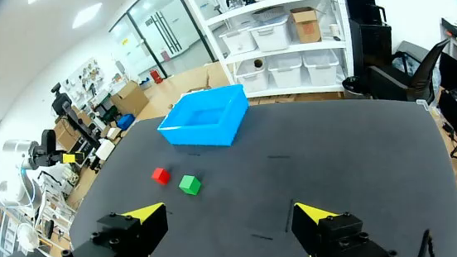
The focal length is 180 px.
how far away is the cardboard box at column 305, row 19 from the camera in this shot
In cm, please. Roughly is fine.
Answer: approx. 93 centimeters
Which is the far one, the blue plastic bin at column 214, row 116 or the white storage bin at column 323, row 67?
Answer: the white storage bin
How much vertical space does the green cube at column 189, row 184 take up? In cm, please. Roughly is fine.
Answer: approx. 3 centimeters
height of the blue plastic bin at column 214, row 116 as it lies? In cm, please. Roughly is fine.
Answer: approx. 7 centimeters
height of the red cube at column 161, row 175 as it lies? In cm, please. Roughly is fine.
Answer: approx. 3 centimeters
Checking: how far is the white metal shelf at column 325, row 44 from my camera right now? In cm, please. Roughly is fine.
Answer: approx. 103 centimeters
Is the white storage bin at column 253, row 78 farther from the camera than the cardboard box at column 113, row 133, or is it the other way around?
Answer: the cardboard box
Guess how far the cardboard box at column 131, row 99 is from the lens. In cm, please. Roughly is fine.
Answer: approx. 289 centimeters
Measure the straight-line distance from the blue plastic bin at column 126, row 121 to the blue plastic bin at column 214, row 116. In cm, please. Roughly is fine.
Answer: approx. 301 centimeters
